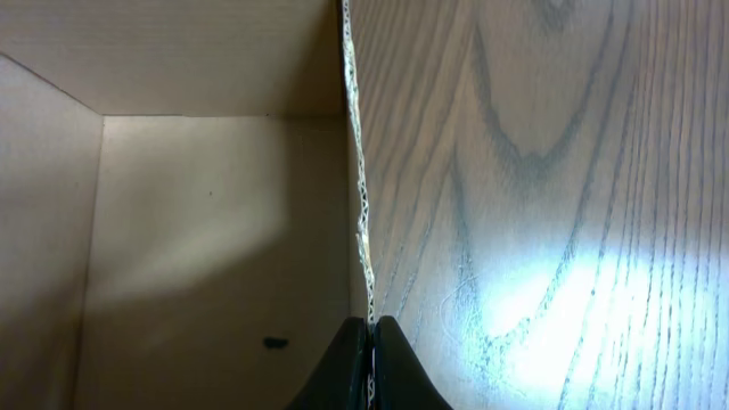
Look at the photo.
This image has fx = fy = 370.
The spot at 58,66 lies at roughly 15.0 cm from the camera.
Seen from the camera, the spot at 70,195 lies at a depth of 17.3 cm.
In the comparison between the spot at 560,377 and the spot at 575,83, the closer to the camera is the spot at 560,377.
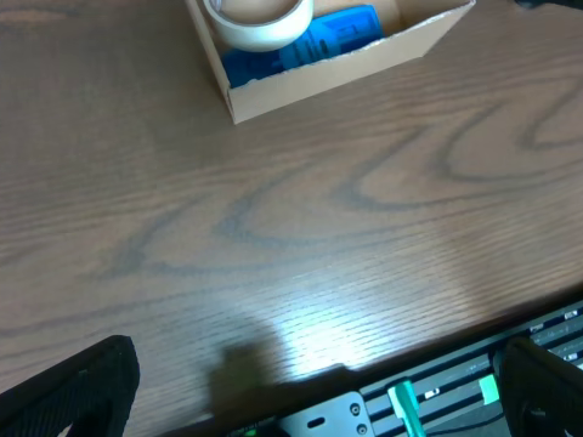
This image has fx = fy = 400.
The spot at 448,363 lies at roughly 35.4 cm from the camera.
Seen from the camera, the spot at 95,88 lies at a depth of 35.0 cm.
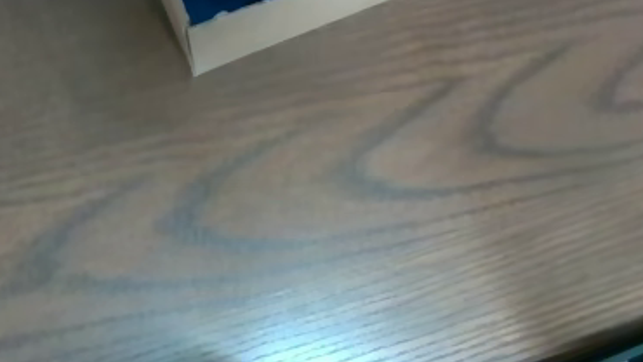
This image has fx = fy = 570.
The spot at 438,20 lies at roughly 38.8 cm from the camera.
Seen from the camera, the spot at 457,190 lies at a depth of 38.3 cm.
